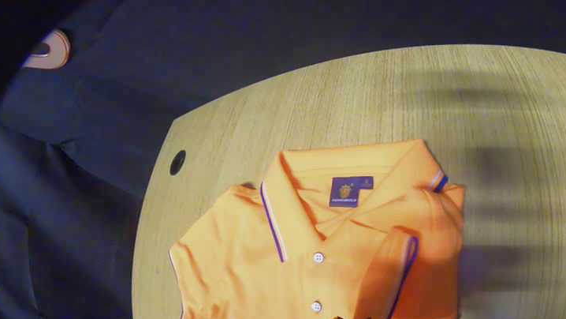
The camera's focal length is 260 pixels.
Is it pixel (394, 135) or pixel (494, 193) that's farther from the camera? Pixel (394, 135)
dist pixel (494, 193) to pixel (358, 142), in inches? 5.3 inches
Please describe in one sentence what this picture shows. An orange polo shirt with striped trim on its collar lies on a light wood-grain table, with dark fabric visible beyond the table's edge.
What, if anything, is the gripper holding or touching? No gripper is clearly visible, and nothing can be seen being held.
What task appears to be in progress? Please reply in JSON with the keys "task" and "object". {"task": "possibly folding or arranging a garment", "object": "polo shirt"}
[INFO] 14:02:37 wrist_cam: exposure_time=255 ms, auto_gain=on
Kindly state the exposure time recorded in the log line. 255 ms
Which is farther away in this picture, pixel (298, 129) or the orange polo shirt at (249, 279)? Pixel (298, 129)
